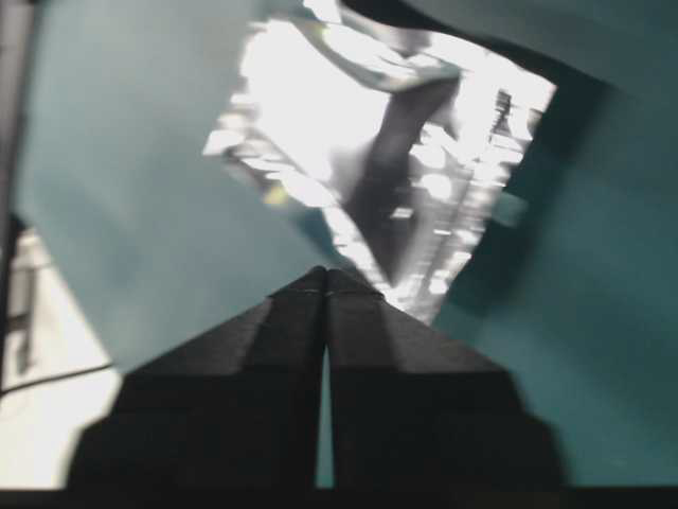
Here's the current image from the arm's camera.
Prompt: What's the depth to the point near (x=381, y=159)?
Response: 317 millimetres, roughly.

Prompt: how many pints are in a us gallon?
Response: there are 8 pints in a us gallon.

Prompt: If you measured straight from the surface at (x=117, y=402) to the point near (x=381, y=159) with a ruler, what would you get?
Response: They're about 246 millimetres apart.

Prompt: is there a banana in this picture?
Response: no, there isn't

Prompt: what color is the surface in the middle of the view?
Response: a dull blue-green

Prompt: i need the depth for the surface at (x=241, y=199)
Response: 407 millimetres, roughly.

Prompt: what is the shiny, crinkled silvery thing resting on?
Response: it's resting on a blue-green surface.

